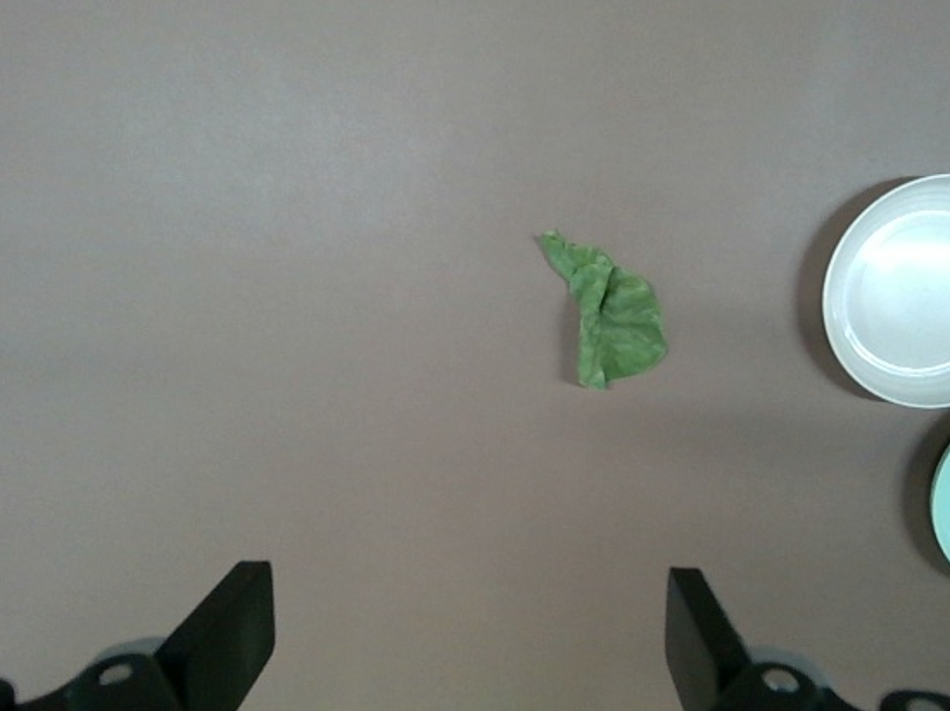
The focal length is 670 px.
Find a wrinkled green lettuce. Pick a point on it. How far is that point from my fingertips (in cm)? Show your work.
Where the fingertips would meet: at (471, 600), depth: about 16.4 cm
Wrinkled green lettuce: at (620, 344), depth: about 58.2 cm
Forward = object depth - fingertip depth = 58.2 - 16.4 = 41.8 cm
Right of the fingertips: about 10.4 cm
Down from the fingertips: about -6.5 cm
Total distance = sqrt(forward^2 + right^2 + down^2) = sqrt(41.8^2 + 10.4^2 + (-6.5)^2) = 43.6 cm
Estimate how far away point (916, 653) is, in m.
0.643
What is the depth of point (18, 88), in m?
0.564
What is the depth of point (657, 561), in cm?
63.0
